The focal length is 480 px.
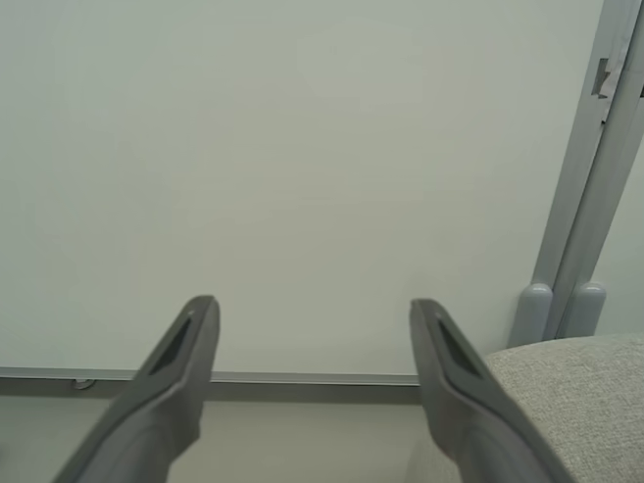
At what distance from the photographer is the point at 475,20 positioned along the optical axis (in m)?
0.48

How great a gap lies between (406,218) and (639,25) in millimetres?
291

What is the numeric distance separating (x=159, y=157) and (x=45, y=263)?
221 millimetres

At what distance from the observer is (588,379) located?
1.008 ft

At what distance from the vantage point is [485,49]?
48.9 cm

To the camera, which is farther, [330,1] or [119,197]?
[119,197]

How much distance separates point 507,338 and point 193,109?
1.614 ft

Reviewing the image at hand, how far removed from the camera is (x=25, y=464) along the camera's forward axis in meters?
0.61

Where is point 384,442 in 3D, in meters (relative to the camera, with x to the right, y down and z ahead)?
(0.089, 0.284, 0.663)

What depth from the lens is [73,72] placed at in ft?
1.61

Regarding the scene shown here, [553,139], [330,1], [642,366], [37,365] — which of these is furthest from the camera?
[37,365]

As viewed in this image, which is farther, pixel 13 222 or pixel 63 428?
pixel 63 428

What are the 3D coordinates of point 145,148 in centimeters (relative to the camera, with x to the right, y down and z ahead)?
(-19.6, -10.3, 52.8)

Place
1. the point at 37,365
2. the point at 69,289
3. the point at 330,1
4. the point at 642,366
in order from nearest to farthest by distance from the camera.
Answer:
the point at 642,366 < the point at 330,1 < the point at 69,289 < the point at 37,365

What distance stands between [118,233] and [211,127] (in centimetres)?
18.1

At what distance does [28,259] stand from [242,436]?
0.38 m

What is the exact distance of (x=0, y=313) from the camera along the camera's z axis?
0.63 meters

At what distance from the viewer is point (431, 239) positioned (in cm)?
58.3

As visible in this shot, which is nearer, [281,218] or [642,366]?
[642,366]

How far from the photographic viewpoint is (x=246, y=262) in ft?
1.95

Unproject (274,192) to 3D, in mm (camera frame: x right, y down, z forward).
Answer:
(-54, -56, 554)

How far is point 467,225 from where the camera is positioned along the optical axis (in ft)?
1.89
